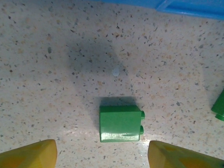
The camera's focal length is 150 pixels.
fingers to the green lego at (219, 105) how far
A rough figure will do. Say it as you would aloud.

thirteen centimetres

